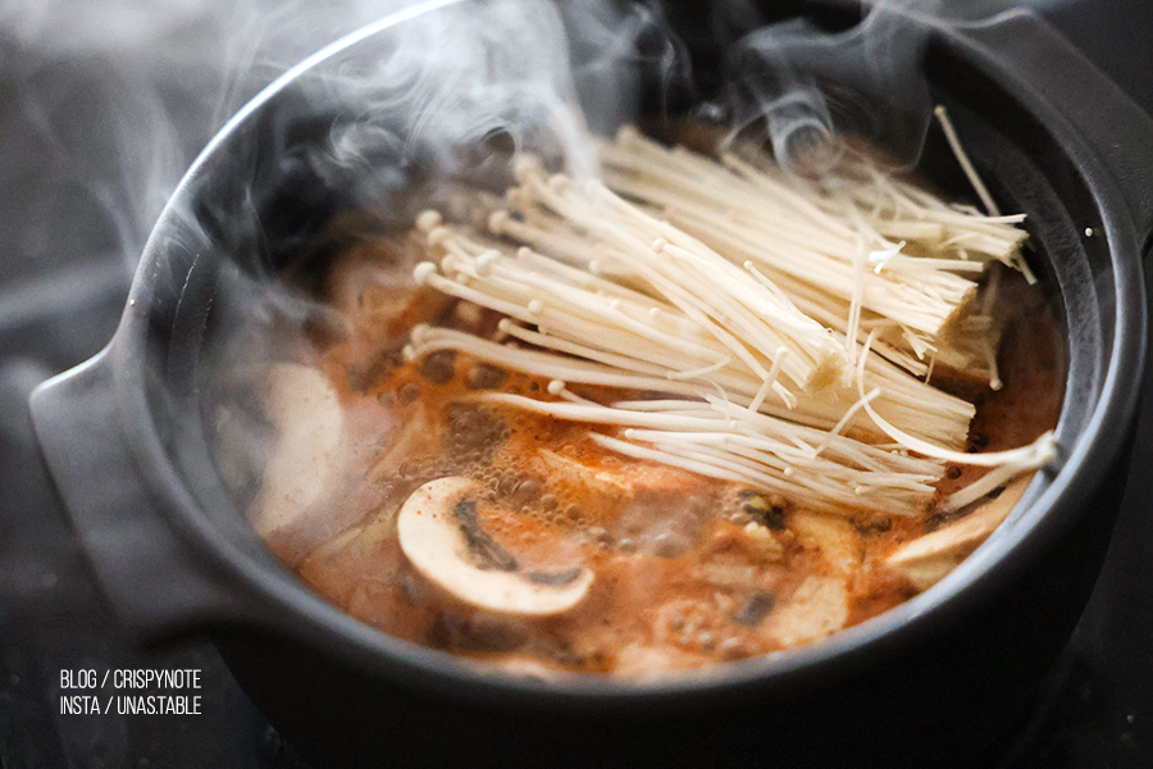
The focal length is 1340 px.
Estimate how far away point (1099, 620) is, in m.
0.365
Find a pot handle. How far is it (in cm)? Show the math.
Pixel: (123, 513)
Endpoints: (54, 377), (185, 633)
Apparent size = √((185 − 54)² + (633 − 377)²) = 288 px
Actual size ≈ 6.0 cm
Depth = focal length × actual size / apparent size = 1340 × 6.0 / 288 = 27.9 cm
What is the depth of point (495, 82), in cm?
40.7
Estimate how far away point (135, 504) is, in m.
0.282
